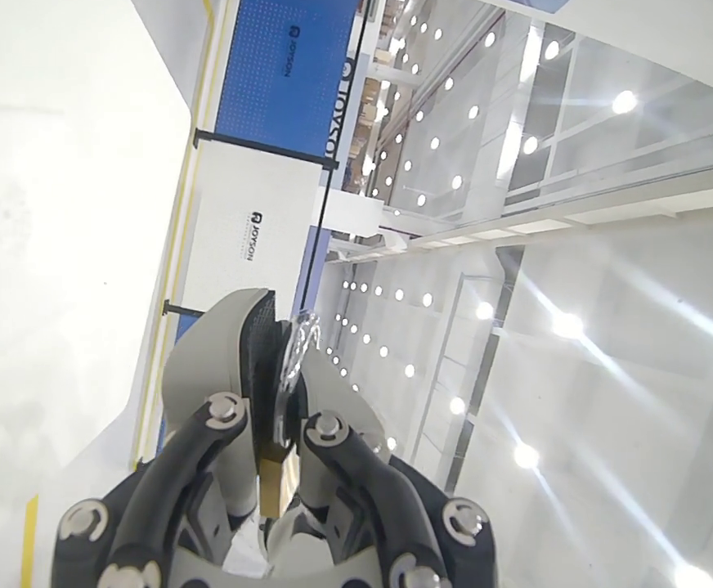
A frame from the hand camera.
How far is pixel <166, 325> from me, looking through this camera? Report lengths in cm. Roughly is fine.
319 centimeters

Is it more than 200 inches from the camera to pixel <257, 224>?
no

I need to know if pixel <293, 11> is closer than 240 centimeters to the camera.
no

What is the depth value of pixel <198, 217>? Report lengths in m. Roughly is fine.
3.20 meters

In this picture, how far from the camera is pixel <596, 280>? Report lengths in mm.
7320 millimeters

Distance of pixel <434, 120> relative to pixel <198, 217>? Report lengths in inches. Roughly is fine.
327 inches

